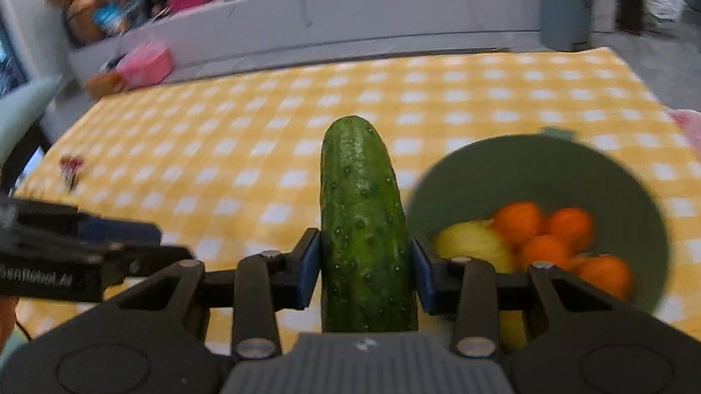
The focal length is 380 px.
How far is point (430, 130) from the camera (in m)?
0.463
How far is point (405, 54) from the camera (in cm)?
164.6
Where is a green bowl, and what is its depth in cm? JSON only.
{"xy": [615, 206], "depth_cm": 25.9}
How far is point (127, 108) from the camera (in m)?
0.696
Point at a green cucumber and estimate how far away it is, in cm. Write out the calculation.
Location: (360, 210)
Endpoints: (320, 225), (406, 223)
Apparent size = √((406 − 320)² + (225 − 223)²) = 86 px
True size ≈ 3.1 cm
Depth = focal length × true size ÷ apparent size = 380 × 3.1 ÷ 86 = 13.7 cm
